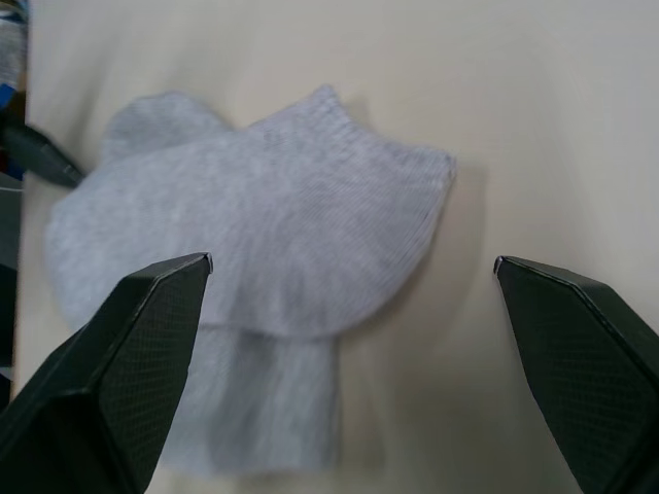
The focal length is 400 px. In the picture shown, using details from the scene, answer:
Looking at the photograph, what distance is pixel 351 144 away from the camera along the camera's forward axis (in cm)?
12.5

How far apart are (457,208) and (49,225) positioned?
0.178 meters

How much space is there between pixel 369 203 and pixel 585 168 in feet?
0.178

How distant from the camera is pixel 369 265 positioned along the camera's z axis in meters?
0.109

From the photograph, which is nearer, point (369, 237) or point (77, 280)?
point (369, 237)

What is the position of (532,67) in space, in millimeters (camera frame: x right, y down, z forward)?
(57, -49, 112)

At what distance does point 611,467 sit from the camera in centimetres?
6.3

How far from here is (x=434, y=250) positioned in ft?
0.346

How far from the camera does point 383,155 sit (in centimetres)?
11.8

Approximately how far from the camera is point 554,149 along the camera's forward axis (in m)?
0.102

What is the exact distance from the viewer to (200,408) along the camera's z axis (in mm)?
119

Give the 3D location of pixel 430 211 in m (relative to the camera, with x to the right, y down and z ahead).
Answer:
(0.027, -0.008, 0.108)

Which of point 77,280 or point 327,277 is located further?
point 77,280

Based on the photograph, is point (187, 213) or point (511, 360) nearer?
point (511, 360)

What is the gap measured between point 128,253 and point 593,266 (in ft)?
0.504

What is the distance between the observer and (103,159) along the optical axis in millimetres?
190

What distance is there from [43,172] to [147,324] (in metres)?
0.197

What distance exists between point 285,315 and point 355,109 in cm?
6.9

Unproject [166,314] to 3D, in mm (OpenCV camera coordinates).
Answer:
(-31, 13, 76)

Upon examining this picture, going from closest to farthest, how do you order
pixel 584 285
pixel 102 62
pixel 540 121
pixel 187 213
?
pixel 584 285 → pixel 540 121 → pixel 187 213 → pixel 102 62

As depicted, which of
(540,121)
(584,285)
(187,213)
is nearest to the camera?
(584,285)

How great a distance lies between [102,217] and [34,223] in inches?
4.18

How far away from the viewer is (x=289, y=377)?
0.359 ft
